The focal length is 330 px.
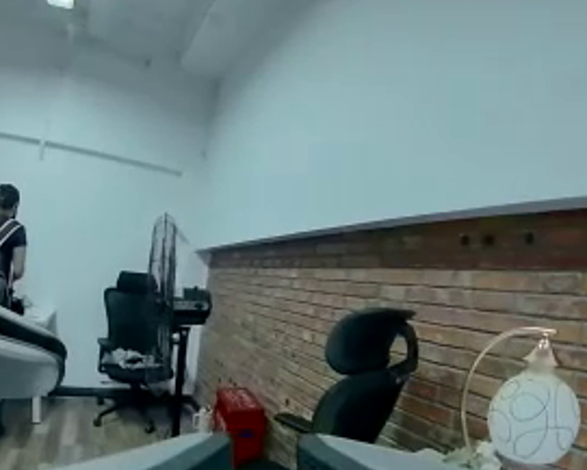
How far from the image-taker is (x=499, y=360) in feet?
2.501

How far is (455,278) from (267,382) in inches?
47.02

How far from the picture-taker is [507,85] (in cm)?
74.6

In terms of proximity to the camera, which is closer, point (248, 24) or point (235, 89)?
point (248, 24)

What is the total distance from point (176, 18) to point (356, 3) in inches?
69.22

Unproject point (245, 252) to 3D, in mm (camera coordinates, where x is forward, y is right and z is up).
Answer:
(2265, -330, -117)

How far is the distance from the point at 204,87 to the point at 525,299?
3237 millimetres

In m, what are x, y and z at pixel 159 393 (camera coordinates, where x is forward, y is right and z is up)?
(2.465, -1.148, -1.340)

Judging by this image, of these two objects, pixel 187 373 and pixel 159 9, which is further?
pixel 187 373

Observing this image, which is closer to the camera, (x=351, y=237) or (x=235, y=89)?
(x=351, y=237)

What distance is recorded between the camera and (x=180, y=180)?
9.747 ft

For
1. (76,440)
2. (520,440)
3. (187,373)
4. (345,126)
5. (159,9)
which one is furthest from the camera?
(187,373)

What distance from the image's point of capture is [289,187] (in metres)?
1.611

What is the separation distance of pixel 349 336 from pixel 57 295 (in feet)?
8.766

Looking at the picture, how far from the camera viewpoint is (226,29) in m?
2.420

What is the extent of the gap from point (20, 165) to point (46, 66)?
951 millimetres

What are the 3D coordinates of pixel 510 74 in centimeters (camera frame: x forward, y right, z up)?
(74.3, 54.7, 41.7)

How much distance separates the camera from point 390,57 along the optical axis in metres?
1.132

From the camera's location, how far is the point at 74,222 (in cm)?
247.6

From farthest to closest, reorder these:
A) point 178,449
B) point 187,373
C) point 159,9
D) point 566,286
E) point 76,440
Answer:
point 187,373 > point 159,9 > point 76,440 > point 566,286 > point 178,449

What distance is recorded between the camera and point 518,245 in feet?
2.604

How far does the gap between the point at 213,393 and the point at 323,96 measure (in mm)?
2166

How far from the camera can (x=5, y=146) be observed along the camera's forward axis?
2211 mm
